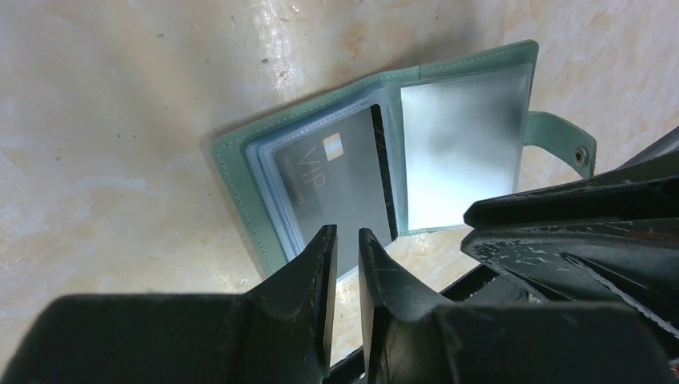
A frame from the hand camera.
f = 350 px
(1) The spot at (285, 130) closer than 9.4 in to the lens?
Solution: Yep
(2) The spot at (308, 104) closer than 4 in to the lens?
Solution: Nope
(3) The spot at (181, 300) closer than 0.7 in to the lens?
Solution: Nope
(4) The spot at (334, 78) closer than 3.5 in to the lens?
Solution: Nope
(5) The spot at (227, 99) closer than 2.1 in to the lens?
Solution: Nope
(6) The spot at (576, 49) closer than 6.3 in to the lens?
Solution: Nope
(7) Estimate how far from the lens the spot at (342, 74) is. No need to be exact.
Solution: About 6 in
